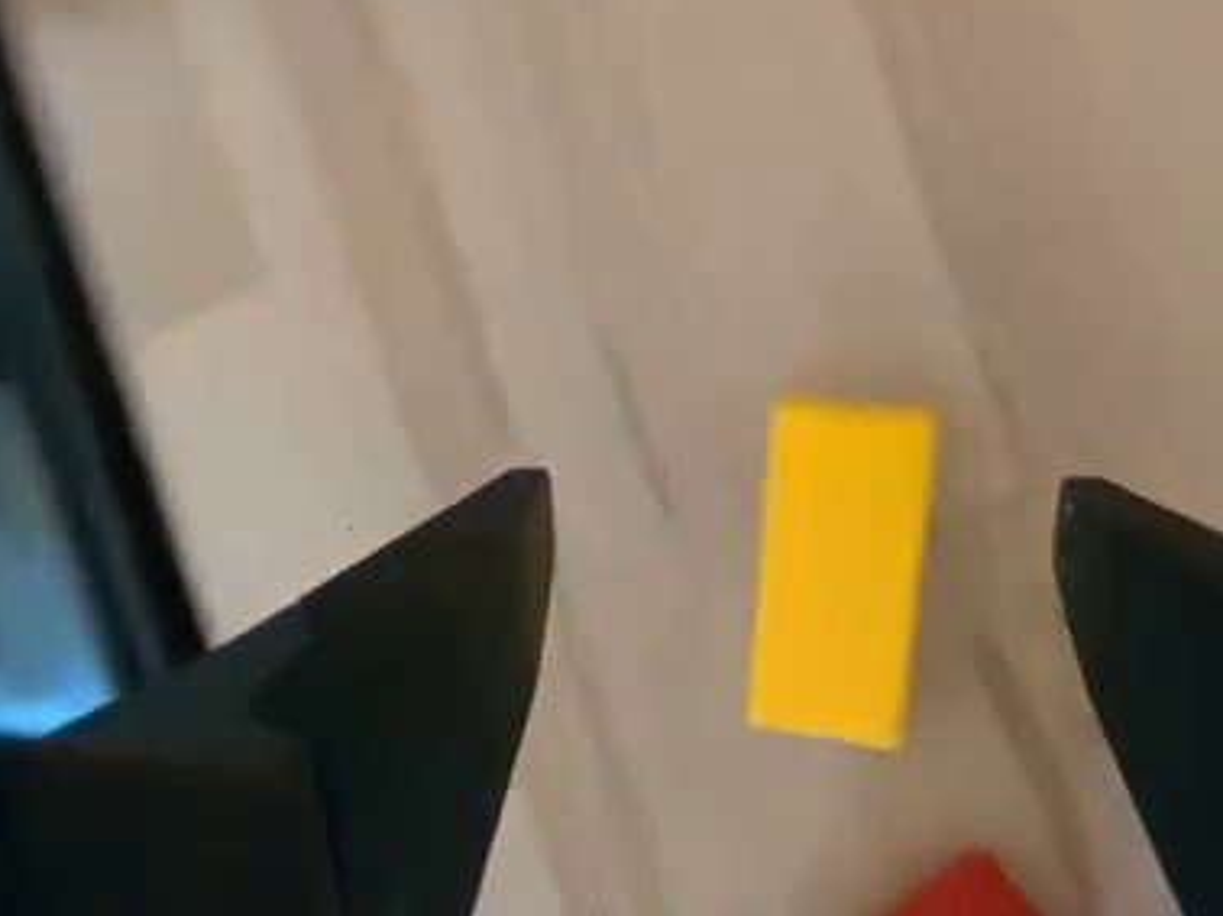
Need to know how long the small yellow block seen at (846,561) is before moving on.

0.062 m or so.

